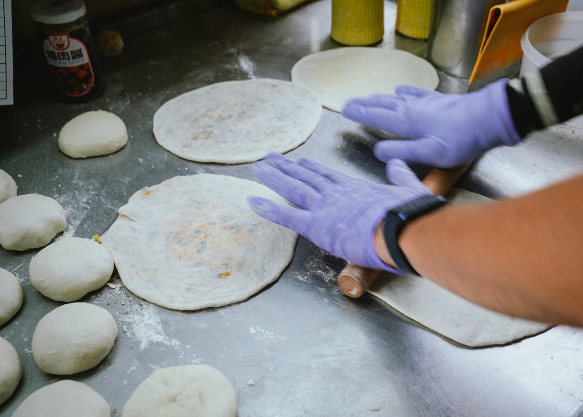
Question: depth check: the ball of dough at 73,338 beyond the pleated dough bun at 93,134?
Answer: no

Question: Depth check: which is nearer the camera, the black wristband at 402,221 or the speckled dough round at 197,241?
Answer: the black wristband

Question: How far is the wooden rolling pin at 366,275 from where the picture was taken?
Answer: roughly 544mm

